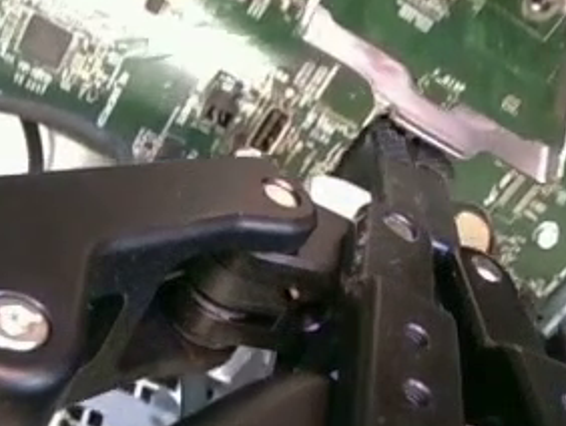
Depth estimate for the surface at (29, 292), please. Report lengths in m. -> 0.075 m
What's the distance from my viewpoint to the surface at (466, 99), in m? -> 0.209 m
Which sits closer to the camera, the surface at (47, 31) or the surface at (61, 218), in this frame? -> the surface at (61, 218)
